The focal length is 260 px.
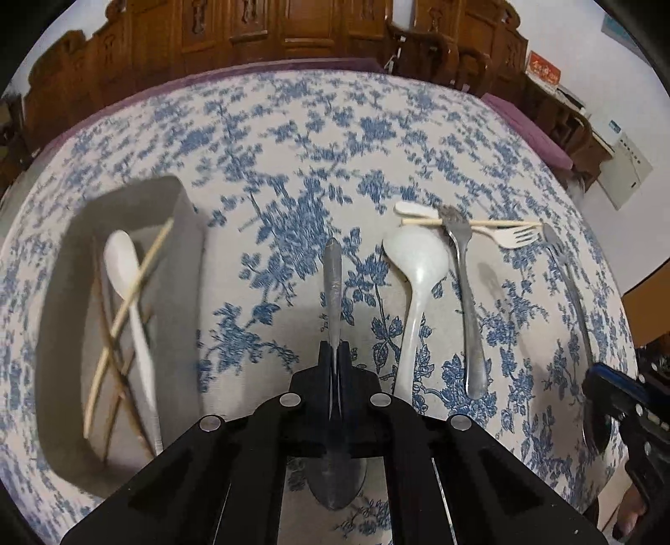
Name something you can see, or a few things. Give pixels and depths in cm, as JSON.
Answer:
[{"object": "white plastic fork", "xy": [510, 236], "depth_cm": 21.2}, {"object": "chopstick", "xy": [481, 222], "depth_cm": 21.7}, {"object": "white ladle spoon", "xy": [414, 260], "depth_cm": 17.3}, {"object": "metal spoon", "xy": [332, 273], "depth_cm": 14.2}, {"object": "grey tray", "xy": [188, 260], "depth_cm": 14.9}, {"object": "metal fork", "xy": [465, 293], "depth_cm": 18.0}]

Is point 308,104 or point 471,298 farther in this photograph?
point 308,104

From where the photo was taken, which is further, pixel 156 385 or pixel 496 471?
pixel 156 385

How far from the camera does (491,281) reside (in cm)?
19.3

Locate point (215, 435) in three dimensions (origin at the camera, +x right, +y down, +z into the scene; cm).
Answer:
(-3.5, 4.4, 6.0)

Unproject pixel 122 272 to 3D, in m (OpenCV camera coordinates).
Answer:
(-0.162, -0.010, 0.148)

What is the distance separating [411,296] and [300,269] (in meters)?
0.08

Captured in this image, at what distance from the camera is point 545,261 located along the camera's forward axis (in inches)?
8.43

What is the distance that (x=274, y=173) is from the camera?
0.23 m

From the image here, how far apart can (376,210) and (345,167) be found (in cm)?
6.3

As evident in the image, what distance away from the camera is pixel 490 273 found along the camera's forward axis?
19.7cm

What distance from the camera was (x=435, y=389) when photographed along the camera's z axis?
150 mm

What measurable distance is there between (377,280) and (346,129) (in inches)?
8.20

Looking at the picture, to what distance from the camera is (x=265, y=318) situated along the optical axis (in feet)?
0.53

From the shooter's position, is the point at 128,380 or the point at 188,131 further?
the point at 188,131

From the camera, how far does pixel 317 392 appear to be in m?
0.08

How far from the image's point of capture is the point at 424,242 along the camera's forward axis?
0.18m

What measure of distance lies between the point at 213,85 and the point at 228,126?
0.739 feet
